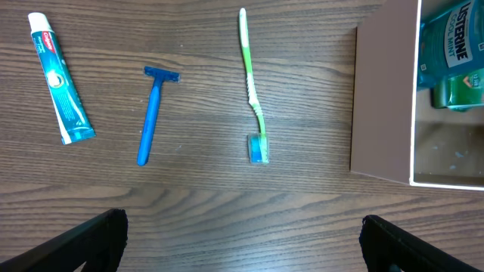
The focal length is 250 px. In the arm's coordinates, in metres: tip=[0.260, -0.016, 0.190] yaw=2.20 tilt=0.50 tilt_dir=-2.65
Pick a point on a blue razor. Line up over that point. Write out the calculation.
Blue razor: pixel (163, 75)
Spot straight below the gripper: (228, 172)
Gap right in the picture ≈ -0.076 m
Gap up in the picture ≈ 0.110 m
Picture right, in the arm's axes = (cos(yaw), sin(yaw)) = (cos(2.20), sin(2.20)) = (-0.589, 0.808)
Picture up, in the arm's axes = (-sin(yaw), cos(yaw)) = (-0.808, -0.589)
Move = gap right · picture right + gap up · picture up = -0.076 · (-0.589, 0.808) + 0.110 · (-0.808, -0.589) = (-0.044, -0.126) m
Target = tip + move = (0.260, -0.016) + (-0.044, -0.126) = (0.216, -0.142) m
Length of the move = √((-0.044)² + (-0.126)²) = 0.133 m
Lined up to begin with (within 0.02 m)? 0.133 ≥ 0.02, so no
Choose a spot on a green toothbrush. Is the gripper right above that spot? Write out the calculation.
Green toothbrush: pixel (258, 138)
Spot straight below the gripper: (228, 172)
Gap right in the picture ≈ 0.034 m
Gap up in the picture ≈ 0.040 m
Picture right, in the arm's axes = (cos(yaw), sin(yaw)) = (cos(2.20), sin(2.20)) = (-0.589, 0.808)
Picture up, in the arm's axes = (-sin(yaw), cos(yaw)) = (-0.808, -0.589)
Move = gap right · picture right + gap up · picture up = 0.034 · (-0.589, 0.808) + 0.040 · (-0.808, -0.589) = (-0.052, 0.004) m
Target = tip + move = (0.260, -0.016) + (-0.052, 0.004) = (0.208, -0.012) m
Length of the move = √((-0.052)² + 0.004²) = 0.052 m
Lined up (within 0.02 m)? 0.052 ≥ 0.02, so no
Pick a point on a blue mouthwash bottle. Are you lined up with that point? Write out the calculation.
Blue mouthwash bottle: pixel (451, 50)
Spot straight below the gripper: (228, 172)
Gap right in the picture ≈ 0.212 m
Gap up in the picture ≈ 0.126 m
Picture right, in the arm's axes = (cos(yaw), sin(yaw)) = (cos(2.20), sin(2.20)) = (-0.589, 0.808)
Picture up, in the arm's axes = (-sin(yaw), cos(yaw)) = (-0.808, -0.589)
Move = gap right · picture right + gap up · picture up = 0.212 · (-0.589, 0.808) + 0.126 · (-0.808, -0.589) = (-0.227, 0.097) m
Target = tip + move = (0.260, -0.016) + (-0.227, 0.097) = (0.033, 0.081) m
Length of the move = √((-0.227)² + 0.097²) = 0.247 m
Lined up (within 0.02 m)? 0.247 ≥ 0.02, so no
